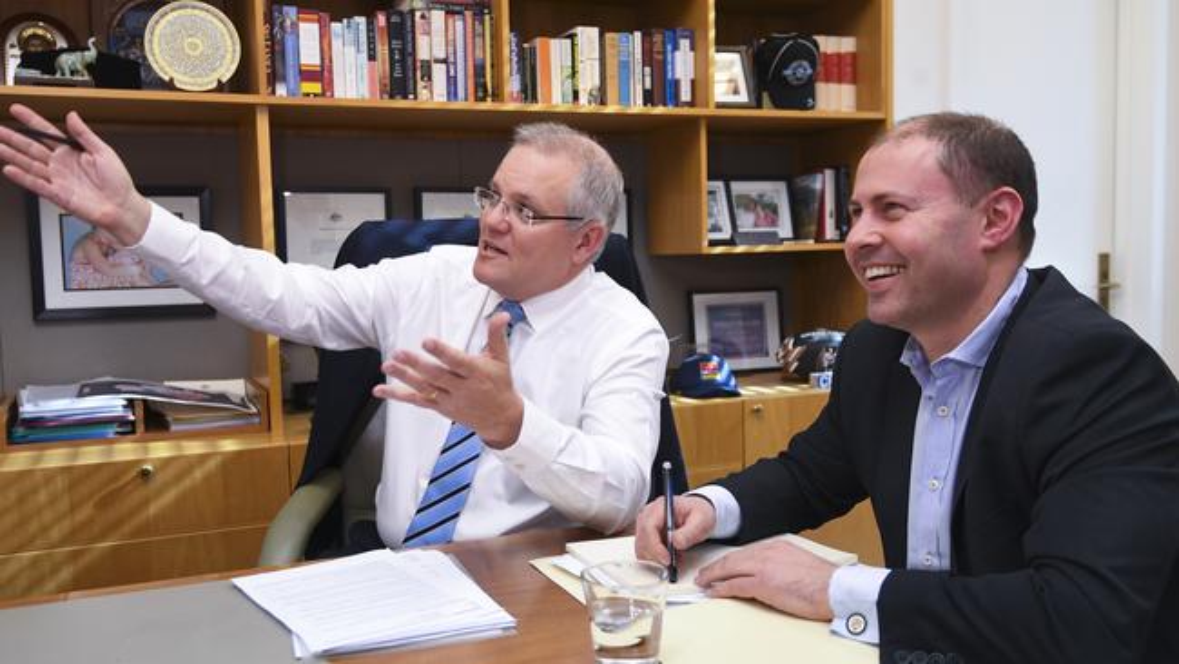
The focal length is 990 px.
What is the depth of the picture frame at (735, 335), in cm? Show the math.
Opposite edges: (693, 330), (781, 330)
Physical size ≈ 29.7 cm
Apparent size = 781 - 693 = 88 px
Depth = focal length × physical size / apparent size = 990 × 29.7 / 88 = 334.1 cm
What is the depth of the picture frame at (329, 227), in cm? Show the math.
Opposite edges: (278, 218), (386, 218)
Physical size ≈ 30.8 cm
Apparent size = 386 - 278 = 108 px
Depth = focal length × physical size / apparent size = 990 × 30.8 / 108 = 282.3 cm
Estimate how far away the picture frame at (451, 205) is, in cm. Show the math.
Opposite edges: (416, 204), (476, 203)
Physical size ≈ 18.0 cm
Apparent size = √((476 - 416)² + (204 - 203)²) = 60 px
Depth = focal length × physical size / apparent size = 990 × 18.0 / 60 = 297.0 cm
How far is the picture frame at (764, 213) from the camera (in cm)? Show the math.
Opposite edges: (731, 210), (791, 210)
Physical size ≈ 19.8 cm
Apparent size = 791 - 731 = 60 px
Depth = focal length × physical size / apparent size = 990 × 19.8 / 60 = 326.7 cm
